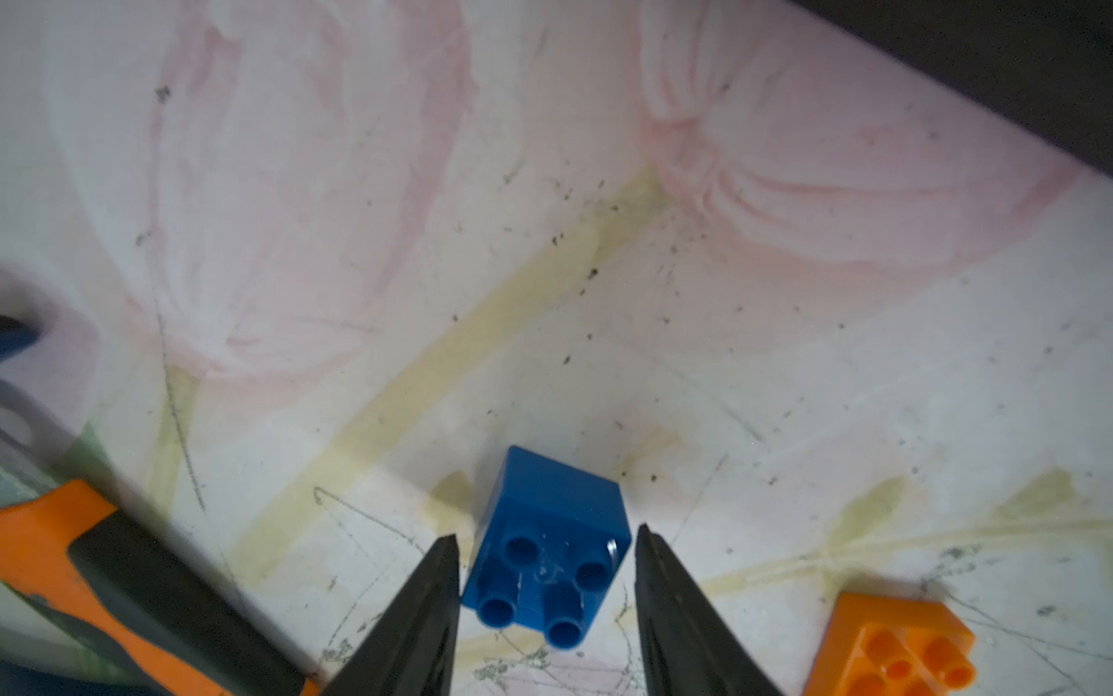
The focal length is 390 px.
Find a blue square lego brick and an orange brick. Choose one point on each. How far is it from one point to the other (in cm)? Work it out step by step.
Blue square lego brick: at (554, 544), depth ≈ 8.3 cm
Orange brick: at (894, 648), depth ≈ 10.3 cm
Gap in the image plane ≈ 9.7 cm
Depth gap = 10.3 - 8.3 = 2.0 cm
Distance = sqrt(gap in the image plane^2 + depth gap^2) = sqrt(9.7^2 + 2.0^2) = 9.9 cm
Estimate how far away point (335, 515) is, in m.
0.108
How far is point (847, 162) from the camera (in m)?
0.084
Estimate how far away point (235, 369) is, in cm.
9.8
